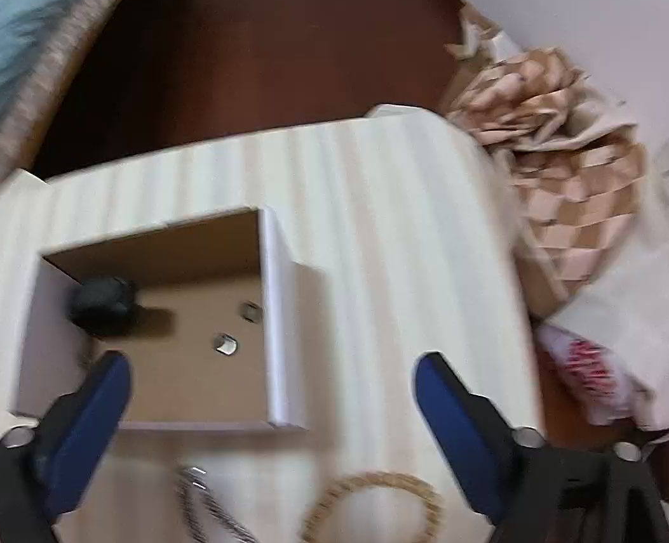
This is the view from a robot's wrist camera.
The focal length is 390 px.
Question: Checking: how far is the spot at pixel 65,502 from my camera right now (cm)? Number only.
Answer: 5.9

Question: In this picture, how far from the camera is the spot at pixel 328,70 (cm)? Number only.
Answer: 104.7

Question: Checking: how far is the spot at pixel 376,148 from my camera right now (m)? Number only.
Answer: 0.315

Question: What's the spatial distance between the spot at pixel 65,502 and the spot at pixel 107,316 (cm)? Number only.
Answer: 19.9

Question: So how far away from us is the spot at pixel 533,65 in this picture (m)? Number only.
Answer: 0.541

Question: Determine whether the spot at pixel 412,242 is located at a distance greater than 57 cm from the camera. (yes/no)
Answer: No

